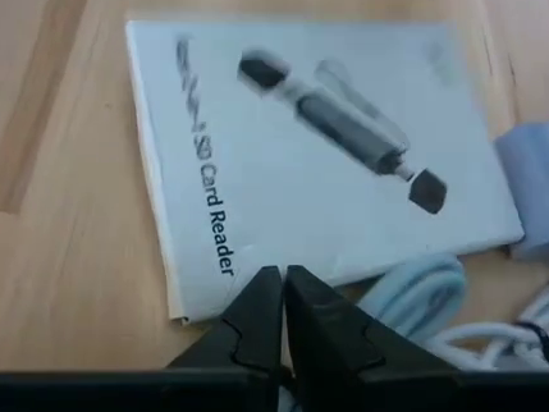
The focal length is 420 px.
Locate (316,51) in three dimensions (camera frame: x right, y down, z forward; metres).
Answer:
(0.013, -0.050, 0.136)

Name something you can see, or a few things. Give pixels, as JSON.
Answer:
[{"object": "white cord", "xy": [424, 297]}]

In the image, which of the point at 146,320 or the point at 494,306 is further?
the point at 494,306

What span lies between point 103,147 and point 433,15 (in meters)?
0.156

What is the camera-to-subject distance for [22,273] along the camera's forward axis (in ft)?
0.331

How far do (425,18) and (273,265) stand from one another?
0.145 metres

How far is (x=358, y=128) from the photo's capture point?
133 mm

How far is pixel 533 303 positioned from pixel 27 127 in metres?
0.172

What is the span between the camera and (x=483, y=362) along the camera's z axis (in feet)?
0.407

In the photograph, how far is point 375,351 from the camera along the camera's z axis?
0.208 feet

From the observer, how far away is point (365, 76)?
0.140 meters

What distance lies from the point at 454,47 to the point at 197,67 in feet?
0.335

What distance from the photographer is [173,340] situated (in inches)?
4.20

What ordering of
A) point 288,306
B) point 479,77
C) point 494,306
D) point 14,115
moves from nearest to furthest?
point 288,306, point 14,115, point 494,306, point 479,77

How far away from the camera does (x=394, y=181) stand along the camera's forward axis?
0.433ft

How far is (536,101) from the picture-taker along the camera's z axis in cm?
19.0

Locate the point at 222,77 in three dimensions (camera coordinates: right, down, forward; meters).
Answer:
(-0.016, -0.038, 0.123)

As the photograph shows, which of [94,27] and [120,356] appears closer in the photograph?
[120,356]
